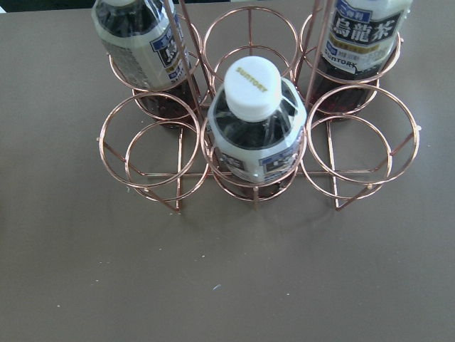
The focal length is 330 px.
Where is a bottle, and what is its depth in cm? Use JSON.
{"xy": [257, 114], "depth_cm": 17.6}
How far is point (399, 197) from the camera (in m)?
0.36
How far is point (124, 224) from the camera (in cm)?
37.9
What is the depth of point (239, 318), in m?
0.34
